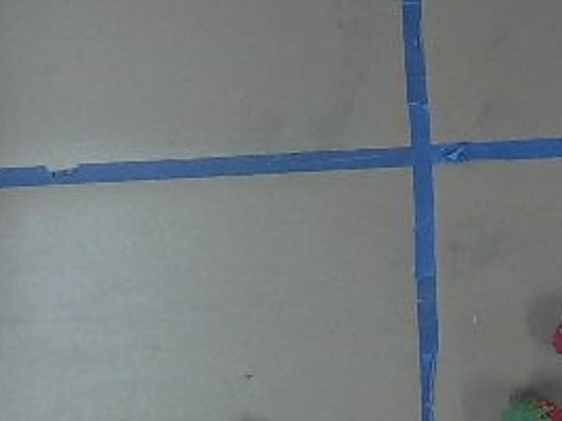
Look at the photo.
Input: the depth at the spot at [286, 183], in centimetres? Leave out the unit.
Output: 49.3
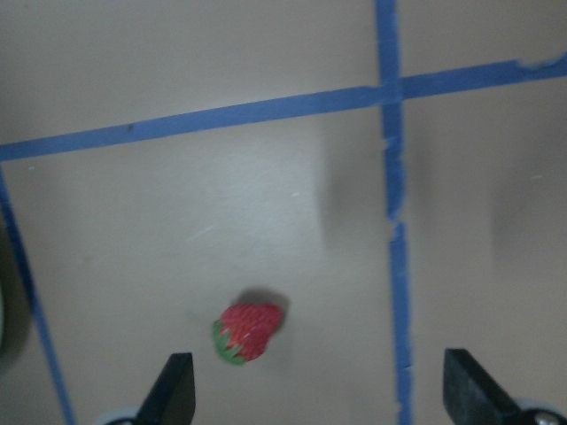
Input: the depth at the spot at [26, 405], in centimetres? Leave out the unit.
Output: 30.6
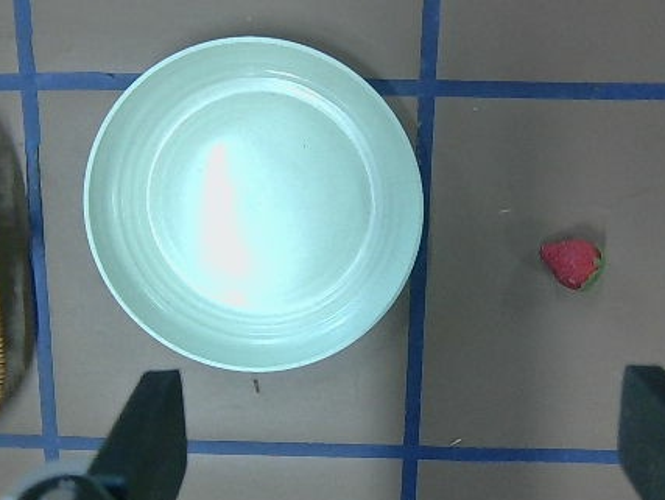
Input: the depth at the spot at [38, 430], in centimetres? Leave out the unit.
Output: 48.9
